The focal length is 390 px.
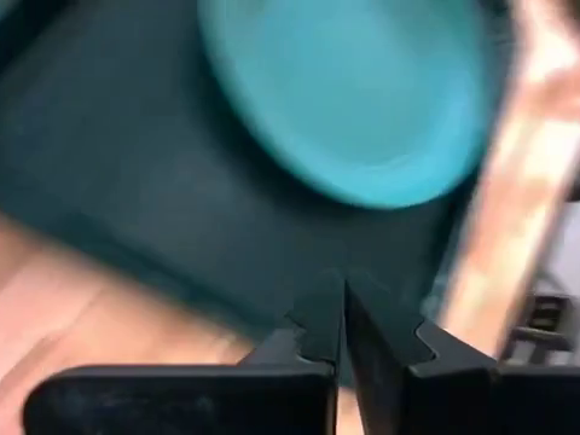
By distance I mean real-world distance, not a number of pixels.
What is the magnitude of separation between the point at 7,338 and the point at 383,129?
0.968 feet

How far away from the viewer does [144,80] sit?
259 mm

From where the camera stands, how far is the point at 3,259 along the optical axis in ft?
0.716

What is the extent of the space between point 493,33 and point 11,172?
470 millimetres

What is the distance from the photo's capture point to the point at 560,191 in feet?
1.515

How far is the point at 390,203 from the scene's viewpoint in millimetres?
307

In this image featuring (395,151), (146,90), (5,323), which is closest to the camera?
(5,323)

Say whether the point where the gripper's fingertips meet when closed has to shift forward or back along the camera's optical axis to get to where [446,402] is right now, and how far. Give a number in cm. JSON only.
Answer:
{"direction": "back", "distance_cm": 6.3}

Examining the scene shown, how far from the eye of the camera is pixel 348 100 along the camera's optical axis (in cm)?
32.3

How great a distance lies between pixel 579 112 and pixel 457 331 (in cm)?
37.8

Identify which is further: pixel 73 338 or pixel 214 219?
pixel 214 219

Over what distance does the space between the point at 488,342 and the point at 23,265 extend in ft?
1.270

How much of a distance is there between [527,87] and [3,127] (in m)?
0.512

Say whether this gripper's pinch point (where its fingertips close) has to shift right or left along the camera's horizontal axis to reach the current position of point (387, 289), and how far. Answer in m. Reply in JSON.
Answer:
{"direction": "right", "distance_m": 0.065}

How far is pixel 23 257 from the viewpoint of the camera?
222 mm

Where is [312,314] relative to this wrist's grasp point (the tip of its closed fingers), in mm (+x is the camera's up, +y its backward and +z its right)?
(1, 33, -13)

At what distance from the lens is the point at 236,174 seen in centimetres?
27.9

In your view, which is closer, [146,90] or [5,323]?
[5,323]

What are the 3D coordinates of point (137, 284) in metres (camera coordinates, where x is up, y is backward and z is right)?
(-0.041, -0.243, -0.092)

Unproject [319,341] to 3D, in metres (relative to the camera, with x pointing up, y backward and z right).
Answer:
(-0.021, -0.065, 0.005)

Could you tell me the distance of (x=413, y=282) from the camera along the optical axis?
1.108 ft

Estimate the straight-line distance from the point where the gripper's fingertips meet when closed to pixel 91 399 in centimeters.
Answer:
8.1

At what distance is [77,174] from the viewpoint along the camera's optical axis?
235 millimetres

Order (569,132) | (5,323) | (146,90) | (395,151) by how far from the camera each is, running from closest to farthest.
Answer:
(5,323) → (146,90) → (395,151) → (569,132)

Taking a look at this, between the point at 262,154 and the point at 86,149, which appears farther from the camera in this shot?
the point at 262,154

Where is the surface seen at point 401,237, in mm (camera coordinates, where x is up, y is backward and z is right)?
(-18, -339, 99)

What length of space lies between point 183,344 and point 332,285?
0.190 meters
